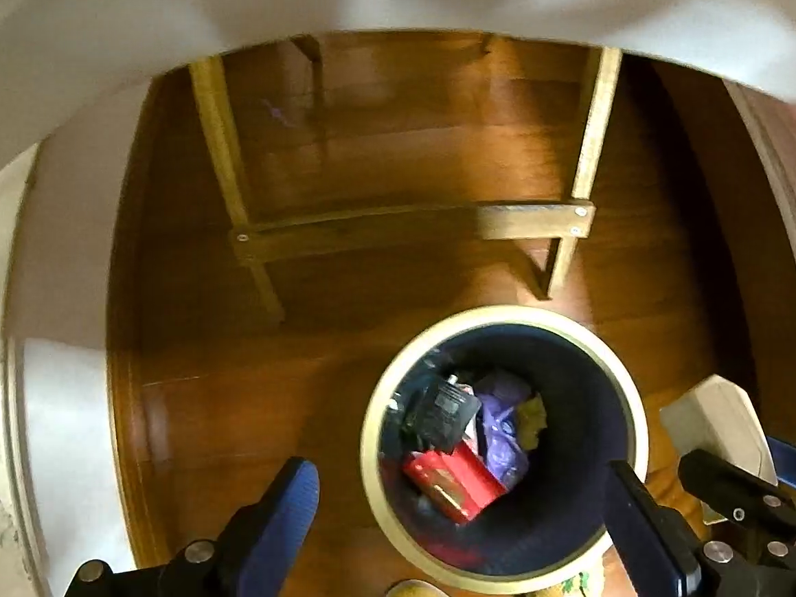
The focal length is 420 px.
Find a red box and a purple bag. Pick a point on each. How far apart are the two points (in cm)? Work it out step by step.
Red box: at (457, 485), depth: about 42.1 cm
Purple bag: at (505, 430), depth: about 45.3 cm
Difference across the image: about 7.4 cm
Depth difference = 45.3 - 42.1 = 3.2 cm
Straight-line distance = sqrt(difference across the image^2 + depth difference^2) = sqrt(7.4^2 + 3.2^2) = 8.1 cm
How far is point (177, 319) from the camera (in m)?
0.518
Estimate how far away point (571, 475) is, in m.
0.417
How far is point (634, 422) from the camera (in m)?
0.338
